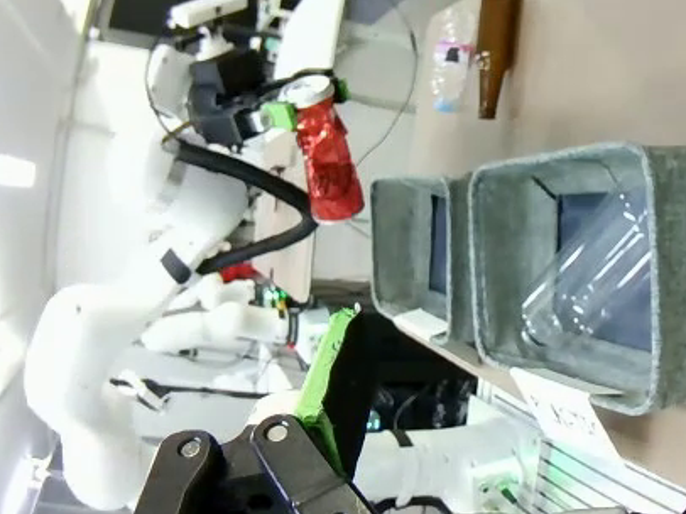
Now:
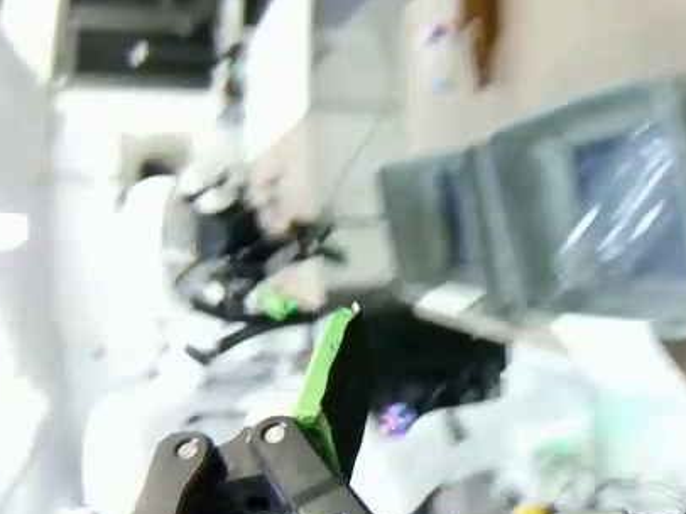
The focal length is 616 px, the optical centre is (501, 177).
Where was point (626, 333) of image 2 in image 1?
[577, 394]
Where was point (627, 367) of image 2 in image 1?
[571, 428]
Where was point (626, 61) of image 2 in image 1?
[625, 117]
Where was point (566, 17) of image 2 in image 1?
[577, 60]
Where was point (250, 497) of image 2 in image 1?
on the gripper
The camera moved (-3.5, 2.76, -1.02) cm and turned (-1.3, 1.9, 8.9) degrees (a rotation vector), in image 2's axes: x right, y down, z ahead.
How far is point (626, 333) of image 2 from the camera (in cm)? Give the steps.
Match in image 1: (577, 394)
Lens distortion: too large to triangulate
Depth ≈ 49.7 cm
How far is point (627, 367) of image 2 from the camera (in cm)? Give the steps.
Match in image 1: (571, 428)
Lens distortion: too large to triangulate
Depth ≈ 52.4 cm
